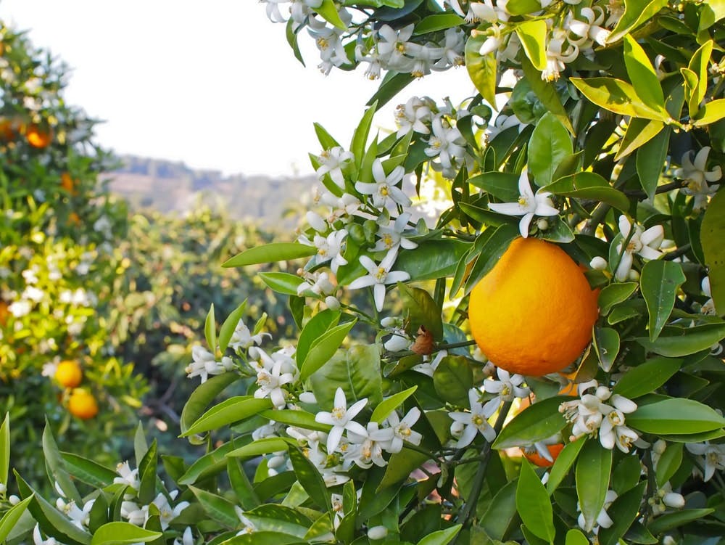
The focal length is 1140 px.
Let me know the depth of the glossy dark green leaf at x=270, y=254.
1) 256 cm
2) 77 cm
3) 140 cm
2

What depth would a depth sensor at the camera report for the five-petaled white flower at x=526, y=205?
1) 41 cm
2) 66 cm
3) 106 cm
2

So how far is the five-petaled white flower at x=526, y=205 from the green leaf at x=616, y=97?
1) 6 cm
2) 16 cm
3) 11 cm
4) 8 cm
4

